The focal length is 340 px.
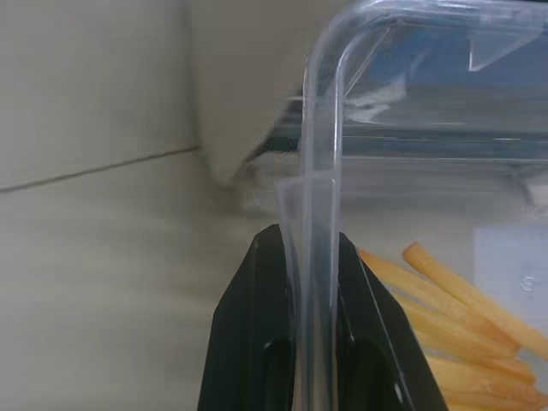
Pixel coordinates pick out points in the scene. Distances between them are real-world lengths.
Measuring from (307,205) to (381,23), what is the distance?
0.143 ft

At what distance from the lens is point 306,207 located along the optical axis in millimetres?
69

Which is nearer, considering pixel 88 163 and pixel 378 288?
pixel 378 288

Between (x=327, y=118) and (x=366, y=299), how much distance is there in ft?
0.12

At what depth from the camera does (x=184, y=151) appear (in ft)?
0.65

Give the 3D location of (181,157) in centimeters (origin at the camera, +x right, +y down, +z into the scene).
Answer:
(-5.4, -2.9, 19.6)

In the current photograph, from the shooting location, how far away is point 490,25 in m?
0.07

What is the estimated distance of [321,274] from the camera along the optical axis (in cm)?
6.8

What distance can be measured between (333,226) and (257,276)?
0.061 feet

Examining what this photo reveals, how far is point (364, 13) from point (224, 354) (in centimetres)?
7.2

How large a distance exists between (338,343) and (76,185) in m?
0.16

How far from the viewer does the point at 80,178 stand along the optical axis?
176 millimetres

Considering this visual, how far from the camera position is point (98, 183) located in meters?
0.18

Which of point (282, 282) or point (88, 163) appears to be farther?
point (88, 163)

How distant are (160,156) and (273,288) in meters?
0.15

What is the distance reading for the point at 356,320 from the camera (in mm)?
61

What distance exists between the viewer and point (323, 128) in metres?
0.07

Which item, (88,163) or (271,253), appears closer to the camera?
(271,253)

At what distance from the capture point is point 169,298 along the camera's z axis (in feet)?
0.54

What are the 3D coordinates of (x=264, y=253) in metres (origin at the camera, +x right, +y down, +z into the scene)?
(-0.002, 0.010, 0.073)

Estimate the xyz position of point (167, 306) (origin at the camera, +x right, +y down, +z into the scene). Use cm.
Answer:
(-5.2, 4.8, 16.3)
